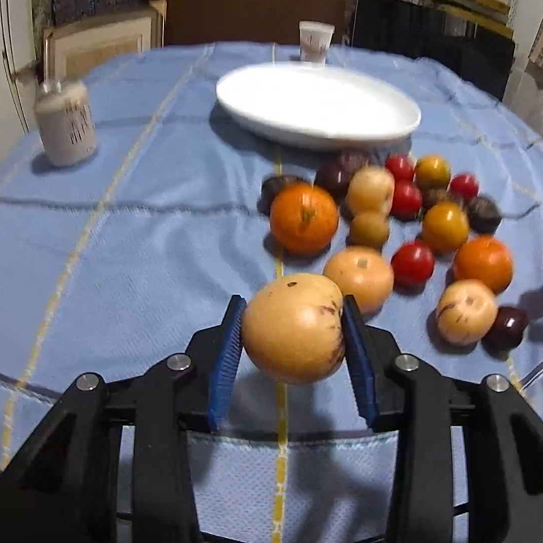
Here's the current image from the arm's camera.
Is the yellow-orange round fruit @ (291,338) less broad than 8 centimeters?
Yep

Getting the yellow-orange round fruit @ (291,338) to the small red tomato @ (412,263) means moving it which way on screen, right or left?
Right

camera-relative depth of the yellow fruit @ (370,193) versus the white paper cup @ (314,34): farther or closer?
Closer

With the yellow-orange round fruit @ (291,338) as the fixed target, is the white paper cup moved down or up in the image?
Down

